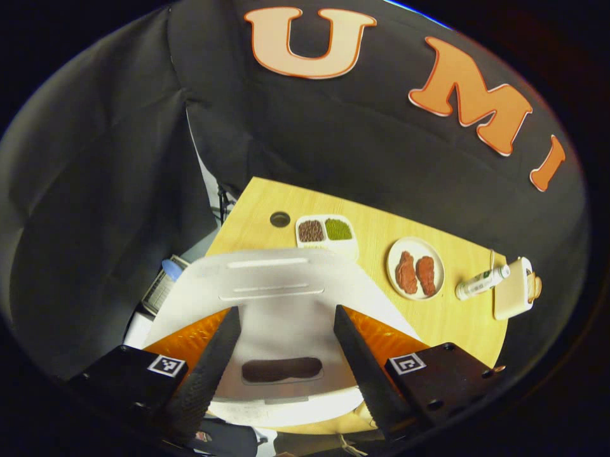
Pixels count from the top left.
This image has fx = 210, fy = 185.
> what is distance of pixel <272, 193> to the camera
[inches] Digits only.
25.0
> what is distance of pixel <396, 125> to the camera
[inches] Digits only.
17.7
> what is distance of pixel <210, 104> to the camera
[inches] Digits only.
22.9
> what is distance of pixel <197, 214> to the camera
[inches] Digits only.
41.7
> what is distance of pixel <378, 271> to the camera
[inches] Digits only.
19.8
